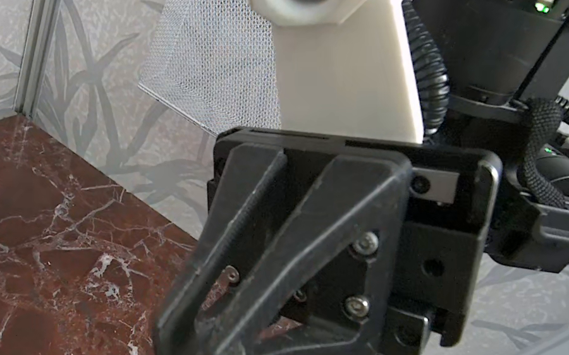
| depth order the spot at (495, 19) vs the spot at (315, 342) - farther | spot at (495, 19) |
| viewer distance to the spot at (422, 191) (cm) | 16 |
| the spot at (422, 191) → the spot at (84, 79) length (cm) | 77 |
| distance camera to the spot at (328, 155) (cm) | 15 |
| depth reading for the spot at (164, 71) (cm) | 67 |
